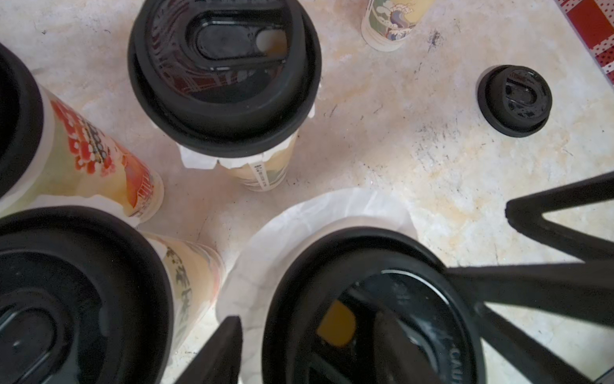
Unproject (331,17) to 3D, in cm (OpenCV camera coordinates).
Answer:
(3.1, -21.0, 33.4)

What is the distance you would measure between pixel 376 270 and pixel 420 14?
0.947ft

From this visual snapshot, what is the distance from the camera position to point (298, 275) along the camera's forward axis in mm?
95

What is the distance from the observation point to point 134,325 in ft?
0.316

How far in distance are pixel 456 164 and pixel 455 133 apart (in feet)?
0.122

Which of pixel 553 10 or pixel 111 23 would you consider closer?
pixel 111 23

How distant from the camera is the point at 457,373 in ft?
0.322

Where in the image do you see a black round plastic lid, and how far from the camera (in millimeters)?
[284, 356], 88 millimeters

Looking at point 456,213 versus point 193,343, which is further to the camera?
point 456,213

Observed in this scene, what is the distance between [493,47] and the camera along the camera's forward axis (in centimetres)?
34.9

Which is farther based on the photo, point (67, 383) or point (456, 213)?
point (456, 213)

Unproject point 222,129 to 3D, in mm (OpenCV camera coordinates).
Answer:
(-35, -25, 110)

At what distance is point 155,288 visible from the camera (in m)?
0.106

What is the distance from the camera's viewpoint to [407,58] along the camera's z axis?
33.4cm

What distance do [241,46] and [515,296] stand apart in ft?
0.441

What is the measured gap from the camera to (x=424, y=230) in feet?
0.976

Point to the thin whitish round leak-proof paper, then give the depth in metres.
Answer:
(332, 207), 0.107 metres

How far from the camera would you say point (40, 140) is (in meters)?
0.118

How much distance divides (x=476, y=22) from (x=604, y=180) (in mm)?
333
